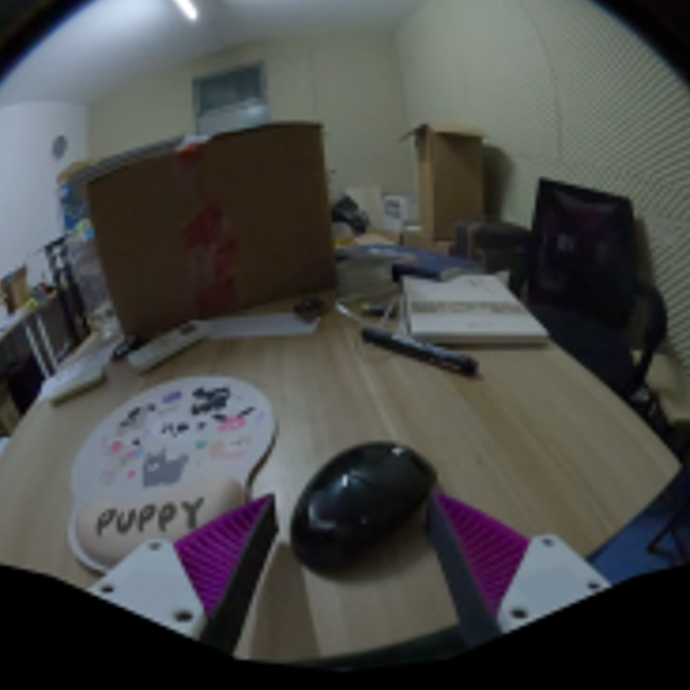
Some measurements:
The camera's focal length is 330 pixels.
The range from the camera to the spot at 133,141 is 113.9 inches.
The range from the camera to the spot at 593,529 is 5.6 inches.
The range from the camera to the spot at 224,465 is 9.5 inches.
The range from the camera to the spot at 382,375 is 13.4 inches.
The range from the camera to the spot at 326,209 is 21.5 inches.
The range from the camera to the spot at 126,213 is 16.9 inches.
